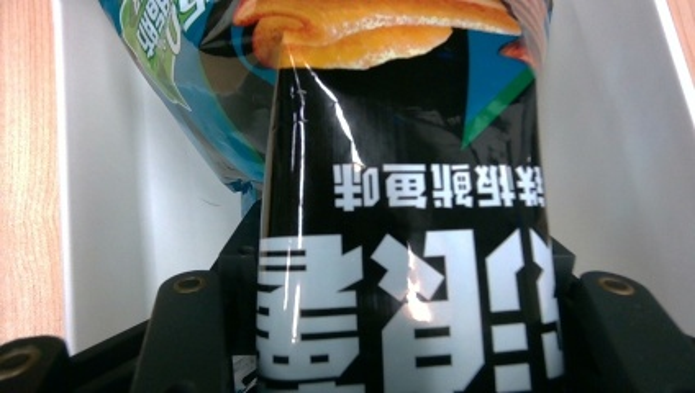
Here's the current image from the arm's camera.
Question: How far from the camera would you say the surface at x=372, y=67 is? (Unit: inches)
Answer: 2.4 in

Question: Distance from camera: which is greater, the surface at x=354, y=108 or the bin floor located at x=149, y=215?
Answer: the bin floor located at x=149, y=215

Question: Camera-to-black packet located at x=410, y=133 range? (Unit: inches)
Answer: 2.4 in

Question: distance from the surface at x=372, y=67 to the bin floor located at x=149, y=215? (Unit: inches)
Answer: 5.1 in

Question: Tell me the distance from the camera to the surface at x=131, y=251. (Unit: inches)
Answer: 5.7 in

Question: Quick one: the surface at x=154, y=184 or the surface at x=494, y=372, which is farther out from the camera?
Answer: the surface at x=154, y=184

